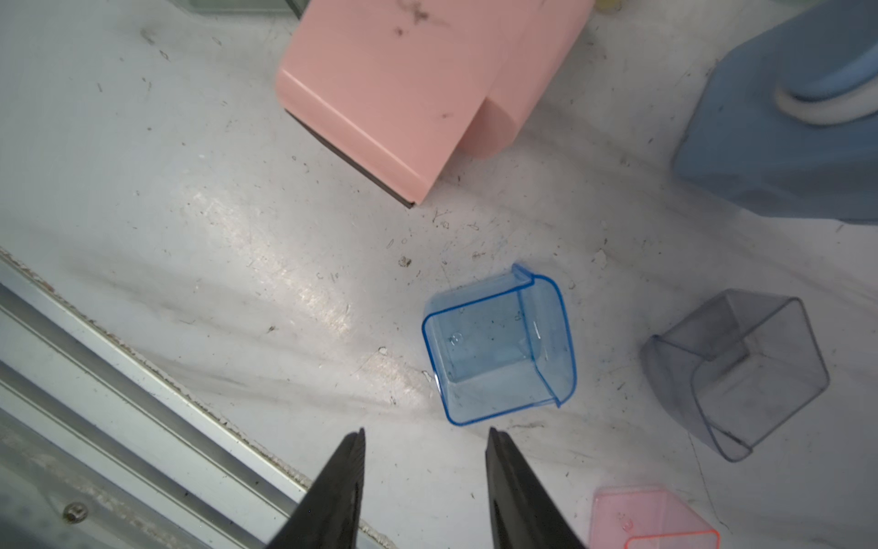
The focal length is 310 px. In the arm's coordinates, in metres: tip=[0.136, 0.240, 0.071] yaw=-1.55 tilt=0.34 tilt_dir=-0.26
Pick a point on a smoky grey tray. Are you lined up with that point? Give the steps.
Smoky grey tray: at (741, 375)
Spot straight below the gripper: (417, 365)
Offset right in the picture: about 0.176 m
Offset up in the picture: about -0.010 m
Picture right, in the arm's axes = (cos(yaw), sin(yaw)) = (cos(-1.55), sin(-1.55)) = (0.021, -1.000)
Picture up, in the arm's axes = (-sin(yaw), cos(yaw)) = (1.000, 0.021)
Move = offset right * picture right + offset up * picture up = 0.176 * (0.021, -1.000) + (-0.010) * (1.000, 0.021) = (-0.006, -0.176) m
New position = tip + move = (0.136, 0.240) + (-0.006, -0.176) = (0.130, 0.064) m
Distance to move = sqrt((-0.006)^2 + (-0.176)^2) = 0.176 m
Lined up (within 0.02 m)? 0.176 >= 0.02, so no
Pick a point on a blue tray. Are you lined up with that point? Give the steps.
Blue tray: at (499, 347)
Spot straight below the gripper: (417, 365)
Offset right in the picture: about 0.041 m
Offset up in the picture: about 0.008 m
Picture right, in the arm's axes = (cos(yaw), sin(yaw)) = (cos(-1.55), sin(-1.55)) = (0.021, -1.000)
Picture up, in the arm's axes = (-sin(yaw), cos(yaw)) = (1.000, 0.021)
Move = offset right * picture right + offset up * picture up = 0.041 * (0.021, -1.000) + 0.008 * (1.000, 0.021) = (0.009, -0.041) m
New position = tip + move = (0.136, 0.240) + (0.009, -0.041) = (0.145, 0.199) m
Distance to move = sqrt(0.009^2 + (-0.041)^2) = 0.042 m
Lined up (within 0.02 m)? 0.042 >= 0.02, so no
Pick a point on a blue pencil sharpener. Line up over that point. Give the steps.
Blue pencil sharpener: at (778, 142)
Spot straight below the gripper: (417, 365)
Offset right in the picture: about 0.118 m
Offset up in the picture: about 0.091 m
Picture right, in the arm's axes = (cos(yaw), sin(yaw)) = (cos(-1.55), sin(-1.55)) = (0.021, -1.000)
Picture up, in the arm's axes = (-sin(yaw), cos(yaw)) = (1.000, 0.021)
Move = offset right * picture right + offset up * picture up = 0.118 * (0.021, -1.000) + 0.091 * (1.000, 0.021) = (0.093, -0.116) m
New position = tip + move = (0.136, 0.240) + (0.093, -0.116) = (0.229, 0.124) m
Distance to move = sqrt(0.093^2 + (-0.116)^2) = 0.149 m
Lined up to begin with (within 0.02 m)? 0.149 >= 0.02, so no
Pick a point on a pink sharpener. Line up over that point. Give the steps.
Pink sharpener: at (404, 90)
Spot straight below the gripper: (417, 365)
Offset right in the picture: about -0.007 m
Offset up in the picture: about 0.096 m
Picture right, in the arm's axes = (cos(yaw), sin(yaw)) = (cos(-1.55), sin(-1.55)) = (0.021, -1.000)
Picture up, in the arm's axes = (-sin(yaw), cos(yaw)) = (1.000, 0.021)
Move = offset right * picture right + offset up * picture up = -0.007 * (0.021, -1.000) + 0.096 * (1.000, 0.021) = (0.096, 0.009) m
New position = tip + move = (0.136, 0.240) + (0.096, 0.009) = (0.232, 0.249) m
Distance to move = sqrt(0.096^2 + 0.009^2) = 0.096 m
Lined up to begin with (within 0.02 m)? 0.096 >= 0.02, so no
